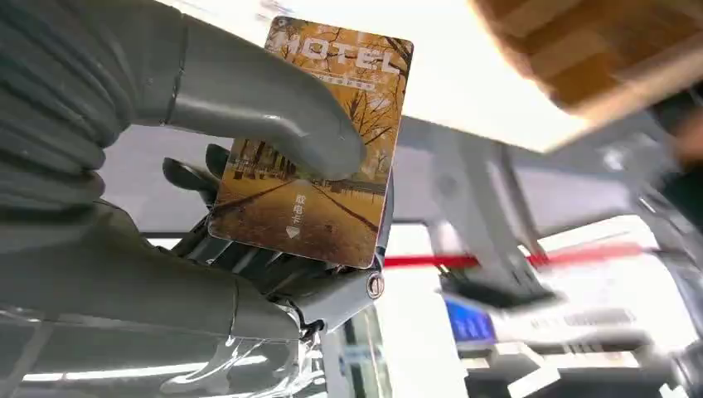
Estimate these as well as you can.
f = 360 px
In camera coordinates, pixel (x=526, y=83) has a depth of 40.1 centimeters.
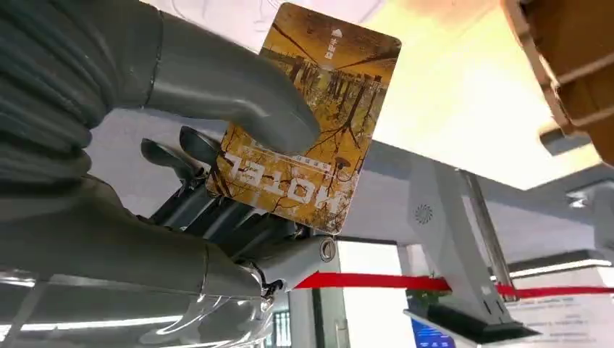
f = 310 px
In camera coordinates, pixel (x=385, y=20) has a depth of 22.7 centimeters.
